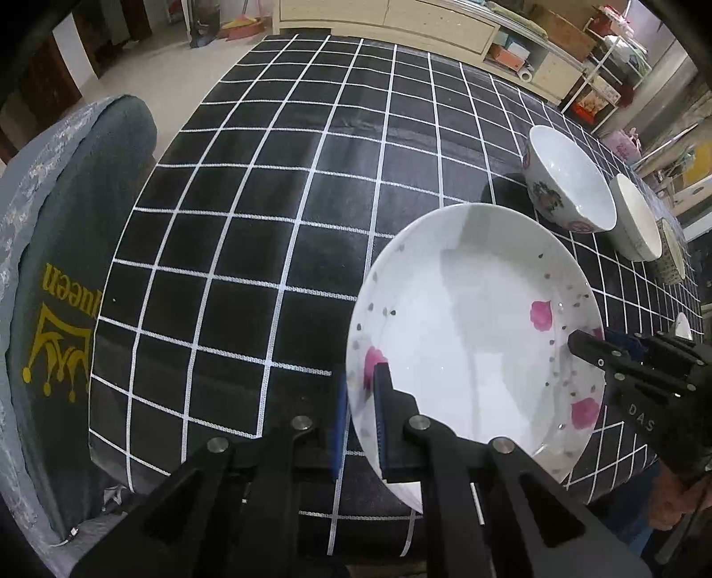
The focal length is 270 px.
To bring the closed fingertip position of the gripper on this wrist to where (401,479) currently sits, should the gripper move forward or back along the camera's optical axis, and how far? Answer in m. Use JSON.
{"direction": "back", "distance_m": 0.067}

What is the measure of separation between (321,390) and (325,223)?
0.353ft

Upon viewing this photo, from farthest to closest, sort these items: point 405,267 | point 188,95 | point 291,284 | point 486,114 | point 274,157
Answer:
point 188,95
point 486,114
point 274,157
point 291,284
point 405,267

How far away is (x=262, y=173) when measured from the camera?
0.184 m

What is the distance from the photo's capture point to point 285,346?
15.5 cm

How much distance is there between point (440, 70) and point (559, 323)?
13.81 inches

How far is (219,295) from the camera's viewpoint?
0.517ft

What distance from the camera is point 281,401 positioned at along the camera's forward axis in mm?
147

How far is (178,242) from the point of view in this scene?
162 mm

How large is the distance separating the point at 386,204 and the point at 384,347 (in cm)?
10.7

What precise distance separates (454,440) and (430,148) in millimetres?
230

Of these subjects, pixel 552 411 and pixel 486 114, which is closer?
pixel 552 411

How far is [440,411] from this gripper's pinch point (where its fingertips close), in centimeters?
5.4

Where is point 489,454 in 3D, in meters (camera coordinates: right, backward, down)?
(0.037, -0.061, 0.044)

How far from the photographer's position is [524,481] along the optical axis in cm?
5.0

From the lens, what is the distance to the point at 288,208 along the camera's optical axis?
179 mm

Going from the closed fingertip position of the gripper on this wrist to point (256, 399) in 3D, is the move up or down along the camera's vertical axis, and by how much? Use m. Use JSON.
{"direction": "down", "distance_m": 0.025}

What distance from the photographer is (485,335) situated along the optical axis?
15.5 cm

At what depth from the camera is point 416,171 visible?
0.661 ft

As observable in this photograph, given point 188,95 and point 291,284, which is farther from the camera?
point 188,95

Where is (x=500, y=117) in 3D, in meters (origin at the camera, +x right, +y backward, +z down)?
(0.176, -0.249, -0.225)

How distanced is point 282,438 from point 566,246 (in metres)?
0.280

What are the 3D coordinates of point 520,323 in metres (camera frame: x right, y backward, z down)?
(0.107, -0.158, 0.017)

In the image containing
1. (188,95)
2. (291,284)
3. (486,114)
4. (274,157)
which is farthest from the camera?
(188,95)

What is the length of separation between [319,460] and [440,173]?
0.220 meters

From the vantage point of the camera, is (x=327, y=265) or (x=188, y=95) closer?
(x=327, y=265)

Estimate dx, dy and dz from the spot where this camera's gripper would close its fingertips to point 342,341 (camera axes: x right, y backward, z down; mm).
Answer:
(-10, -30, -9)
